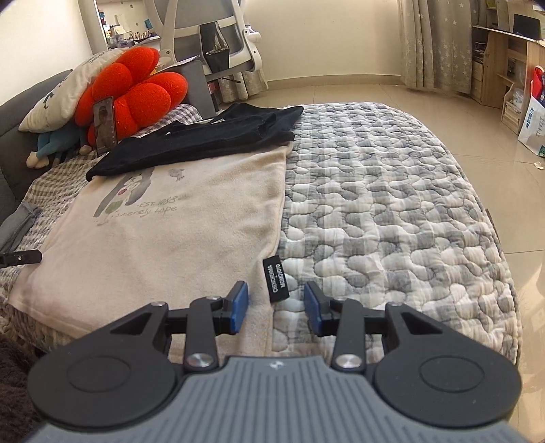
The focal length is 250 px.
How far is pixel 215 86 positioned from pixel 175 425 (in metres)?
2.310

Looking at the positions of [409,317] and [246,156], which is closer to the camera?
[409,317]

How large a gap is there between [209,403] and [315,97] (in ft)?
6.611

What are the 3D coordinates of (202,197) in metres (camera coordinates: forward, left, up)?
(0.265, 0.078, 0.031)

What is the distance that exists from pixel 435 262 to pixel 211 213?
203 millimetres

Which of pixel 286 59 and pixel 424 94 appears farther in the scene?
pixel 286 59

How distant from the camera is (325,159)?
0.290 m

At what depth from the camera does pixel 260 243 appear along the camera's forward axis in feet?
0.665

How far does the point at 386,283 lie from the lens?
0.517 ft

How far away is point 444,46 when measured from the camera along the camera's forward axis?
1.280m

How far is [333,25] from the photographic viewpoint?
1610mm

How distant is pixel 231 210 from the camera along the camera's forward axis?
240 millimetres

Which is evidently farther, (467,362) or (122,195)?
(122,195)

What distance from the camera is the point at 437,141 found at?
0.284 meters

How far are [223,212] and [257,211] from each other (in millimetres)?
35

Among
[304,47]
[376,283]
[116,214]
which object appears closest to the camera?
[376,283]

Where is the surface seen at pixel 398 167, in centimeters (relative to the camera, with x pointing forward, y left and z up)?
(25.5, -13.8, 6.5)

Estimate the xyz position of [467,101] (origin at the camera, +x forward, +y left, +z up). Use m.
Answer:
(1.459, -1.618, 1.041)

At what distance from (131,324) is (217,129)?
378 millimetres

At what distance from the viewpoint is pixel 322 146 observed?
313 mm

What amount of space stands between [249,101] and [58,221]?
6.243 feet

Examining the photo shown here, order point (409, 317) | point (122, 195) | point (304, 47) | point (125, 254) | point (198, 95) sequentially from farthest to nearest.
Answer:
point (304, 47)
point (198, 95)
point (122, 195)
point (125, 254)
point (409, 317)

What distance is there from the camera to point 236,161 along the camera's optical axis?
12.23 inches
